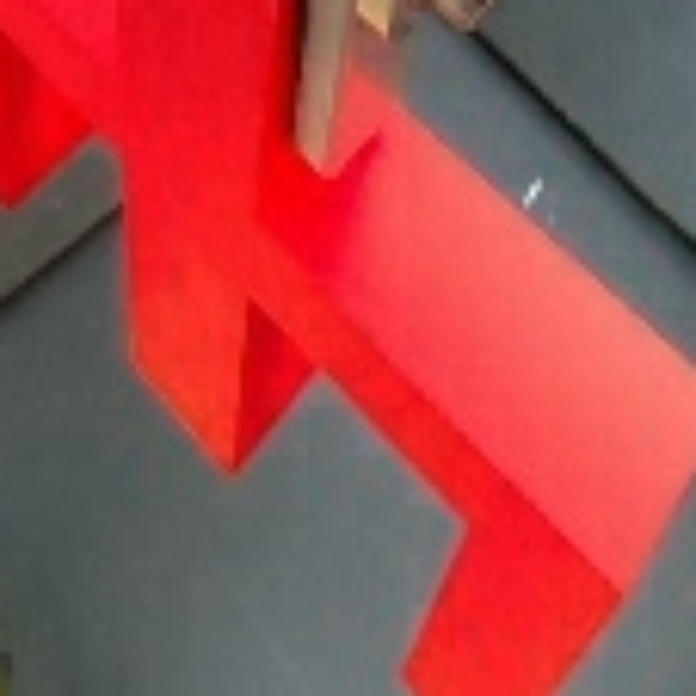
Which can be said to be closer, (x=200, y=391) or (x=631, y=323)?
(x=631, y=323)

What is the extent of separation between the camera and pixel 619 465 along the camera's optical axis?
147mm

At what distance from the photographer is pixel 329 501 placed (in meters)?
0.410

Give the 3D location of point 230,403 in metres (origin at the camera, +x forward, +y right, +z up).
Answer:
(0.193, -0.023, -0.008)

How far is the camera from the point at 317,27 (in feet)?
0.427

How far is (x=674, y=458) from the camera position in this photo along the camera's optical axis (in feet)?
0.488

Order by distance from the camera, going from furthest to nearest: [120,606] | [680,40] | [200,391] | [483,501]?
[680,40] > [120,606] > [200,391] > [483,501]

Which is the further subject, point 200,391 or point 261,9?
point 200,391

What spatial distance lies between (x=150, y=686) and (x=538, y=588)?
24.6 cm

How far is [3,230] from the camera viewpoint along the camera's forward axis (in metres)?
0.403

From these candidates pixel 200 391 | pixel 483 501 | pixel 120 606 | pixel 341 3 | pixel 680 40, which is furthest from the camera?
pixel 680 40

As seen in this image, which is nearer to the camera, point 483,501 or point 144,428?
point 483,501

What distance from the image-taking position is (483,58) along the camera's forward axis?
534mm

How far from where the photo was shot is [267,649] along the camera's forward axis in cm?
37.9

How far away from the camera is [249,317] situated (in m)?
0.174

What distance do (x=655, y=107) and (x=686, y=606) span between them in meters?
0.184

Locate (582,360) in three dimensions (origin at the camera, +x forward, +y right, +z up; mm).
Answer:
(153, 34, -1)

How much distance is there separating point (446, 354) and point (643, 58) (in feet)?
1.276

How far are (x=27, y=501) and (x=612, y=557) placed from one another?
0.965 ft

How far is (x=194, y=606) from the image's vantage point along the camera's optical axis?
38.0cm

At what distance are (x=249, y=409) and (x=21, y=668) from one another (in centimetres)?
20.4

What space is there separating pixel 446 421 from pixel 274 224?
0.035m

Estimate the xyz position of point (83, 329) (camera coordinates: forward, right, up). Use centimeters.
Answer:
(41.9, -11.7, 0.6)
